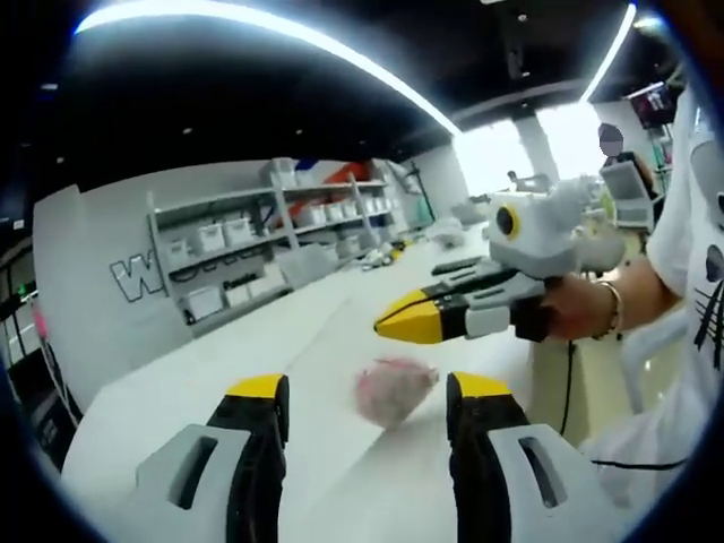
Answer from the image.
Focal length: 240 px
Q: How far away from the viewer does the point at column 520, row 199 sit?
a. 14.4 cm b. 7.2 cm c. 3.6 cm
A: a. 14.4 cm
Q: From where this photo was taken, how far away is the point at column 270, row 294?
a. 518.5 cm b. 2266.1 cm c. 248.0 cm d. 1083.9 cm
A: c. 248.0 cm
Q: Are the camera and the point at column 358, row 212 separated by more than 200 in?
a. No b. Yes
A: a. No
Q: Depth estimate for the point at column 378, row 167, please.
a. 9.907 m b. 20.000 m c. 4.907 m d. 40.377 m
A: c. 4.907 m
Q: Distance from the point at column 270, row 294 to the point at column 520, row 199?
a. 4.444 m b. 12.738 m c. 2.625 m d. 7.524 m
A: c. 2.625 m
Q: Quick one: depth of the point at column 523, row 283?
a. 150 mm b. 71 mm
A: a. 150 mm
